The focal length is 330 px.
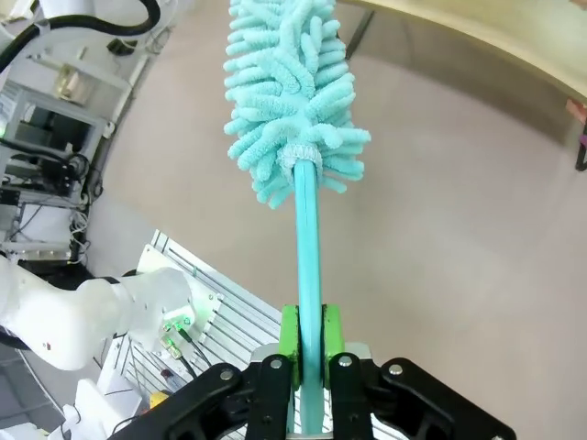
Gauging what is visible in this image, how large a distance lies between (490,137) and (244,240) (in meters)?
0.398

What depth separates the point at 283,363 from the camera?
0.104 meters

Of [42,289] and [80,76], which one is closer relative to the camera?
[42,289]

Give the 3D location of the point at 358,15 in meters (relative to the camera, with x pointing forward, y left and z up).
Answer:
(0.464, -0.111, 0.354)

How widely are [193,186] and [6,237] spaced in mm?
1848

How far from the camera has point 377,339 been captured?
437 mm

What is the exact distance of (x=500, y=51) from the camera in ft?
0.825

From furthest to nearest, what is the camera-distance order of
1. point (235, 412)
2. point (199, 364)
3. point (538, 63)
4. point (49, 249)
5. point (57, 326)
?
point (49, 249), point (199, 364), point (57, 326), point (538, 63), point (235, 412)

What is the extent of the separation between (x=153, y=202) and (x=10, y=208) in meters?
1.655

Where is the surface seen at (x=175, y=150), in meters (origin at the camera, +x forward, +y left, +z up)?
(0.569, 0.212, 0.141)

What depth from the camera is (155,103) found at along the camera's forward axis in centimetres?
59.7

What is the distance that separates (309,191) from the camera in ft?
0.444

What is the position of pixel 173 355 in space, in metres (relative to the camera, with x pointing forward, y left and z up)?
(0.633, 0.249, -0.269)

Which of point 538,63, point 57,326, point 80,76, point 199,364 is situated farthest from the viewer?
point 80,76

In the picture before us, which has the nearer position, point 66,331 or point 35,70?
point 66,331

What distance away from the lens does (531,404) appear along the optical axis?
0.345m

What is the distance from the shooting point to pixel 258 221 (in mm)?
506

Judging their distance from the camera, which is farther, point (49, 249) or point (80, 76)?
point (80, 76)

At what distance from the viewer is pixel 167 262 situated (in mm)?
726

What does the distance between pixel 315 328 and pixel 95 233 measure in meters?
2.125

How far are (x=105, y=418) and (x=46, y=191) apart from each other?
1.548 meters

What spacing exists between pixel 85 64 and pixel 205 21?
1.391 metres

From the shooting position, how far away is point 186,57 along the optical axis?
0.578 meters
